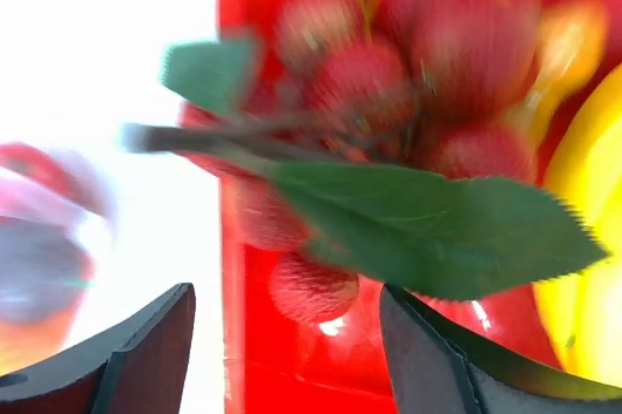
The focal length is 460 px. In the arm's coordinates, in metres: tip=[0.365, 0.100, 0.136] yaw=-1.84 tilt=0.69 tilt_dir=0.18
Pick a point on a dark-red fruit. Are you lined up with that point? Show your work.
Dark-red fruit: at (311, 293)
Where the gripper would land, going straight down: (318, 260)
Offset right in the image ≈ -0.001 m
Offset up in the image ≈ -0.014 m
Image right, in the arm's axes = (cos(yaw), sin(yaw)) = (cos(-1.84), sin(-1.84)) = (-0.266, -0.964)
Image up, in the arm's axes = (-sin(yaw), cos(yaw)) = (0.964, -0.266)
Move = offset right * image right + offset up * image up = -0.001 * (-0.266, -0.964) + (-0.014) * (0.964, -0.266) = (-0.013, 0.005) m
Target = tip + move = (0.365, 0.100) + (-0.013, 0.005) = (0.352, 0.105) m
Distance to move = sqrt((-0.013)^2 + 0.005^2) = 0.014 m
Lined up (within 0.02 m)? 0.014 < 0.02, so yes
